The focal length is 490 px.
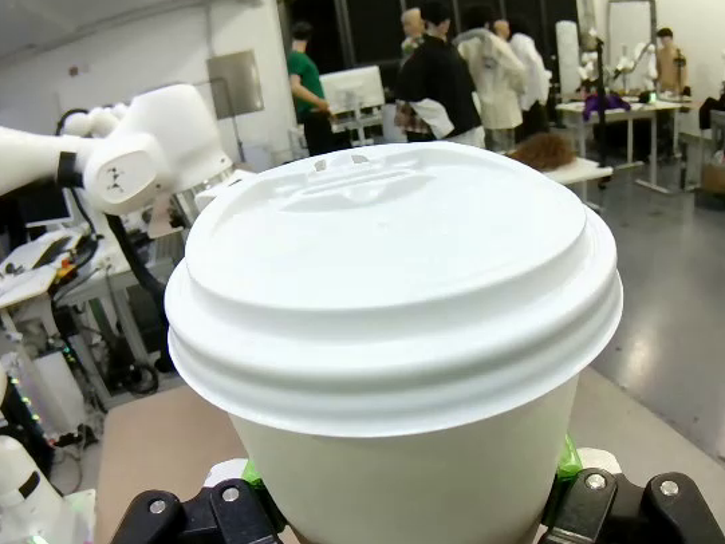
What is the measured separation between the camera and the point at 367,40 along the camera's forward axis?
6196 mm

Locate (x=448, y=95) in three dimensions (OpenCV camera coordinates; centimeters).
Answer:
(52.0, -109.0, 284.9)

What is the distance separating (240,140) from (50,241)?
3.890 m

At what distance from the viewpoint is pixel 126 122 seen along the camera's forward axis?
1.688 ft

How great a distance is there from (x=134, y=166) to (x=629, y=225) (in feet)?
12.427

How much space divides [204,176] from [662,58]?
5.903 m

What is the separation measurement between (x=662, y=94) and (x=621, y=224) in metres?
2.252

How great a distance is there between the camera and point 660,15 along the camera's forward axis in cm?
544.1

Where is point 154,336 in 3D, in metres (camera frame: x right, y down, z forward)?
(-1.102, 0.336, 2.413)

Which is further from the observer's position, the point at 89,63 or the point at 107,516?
the point at 89,63

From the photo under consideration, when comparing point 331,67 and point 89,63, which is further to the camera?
point 331,67

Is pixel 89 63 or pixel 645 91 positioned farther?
pixel 89 63

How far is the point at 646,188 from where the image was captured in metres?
4.220

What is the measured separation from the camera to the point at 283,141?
20.599 feet

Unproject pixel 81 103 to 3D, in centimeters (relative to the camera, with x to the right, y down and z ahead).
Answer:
(-351.8, -211.0, 514.1)

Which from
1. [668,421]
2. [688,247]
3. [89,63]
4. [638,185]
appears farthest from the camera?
[89,63]

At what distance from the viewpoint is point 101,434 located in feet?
6.867

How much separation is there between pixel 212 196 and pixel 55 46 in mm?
6216

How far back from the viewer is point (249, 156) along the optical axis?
5.871m

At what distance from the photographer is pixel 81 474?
186.5 centimetres

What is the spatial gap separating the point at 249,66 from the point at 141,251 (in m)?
4.466

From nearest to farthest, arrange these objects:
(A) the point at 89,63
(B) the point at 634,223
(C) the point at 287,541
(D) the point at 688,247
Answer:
1. (C) the point at 287,541
2. (D) the point at 688,247
3. (B) the point at 634,223
4. (A) the point at 89,63

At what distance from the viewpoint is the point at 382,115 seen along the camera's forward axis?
5.001 meters
